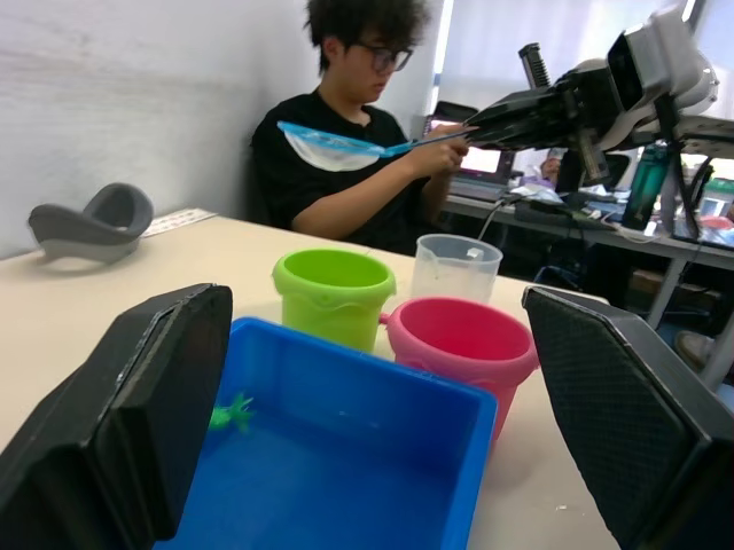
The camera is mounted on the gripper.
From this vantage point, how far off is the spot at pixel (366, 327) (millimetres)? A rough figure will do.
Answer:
422
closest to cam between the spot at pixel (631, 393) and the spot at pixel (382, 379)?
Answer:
spot at pixel (631, 393)
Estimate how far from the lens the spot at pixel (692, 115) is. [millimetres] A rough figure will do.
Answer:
294
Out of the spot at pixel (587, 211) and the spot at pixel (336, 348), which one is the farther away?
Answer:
spot at pixel (587, 211)
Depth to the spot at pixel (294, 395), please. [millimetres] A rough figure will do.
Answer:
342
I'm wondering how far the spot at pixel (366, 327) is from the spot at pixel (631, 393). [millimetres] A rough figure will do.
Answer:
360
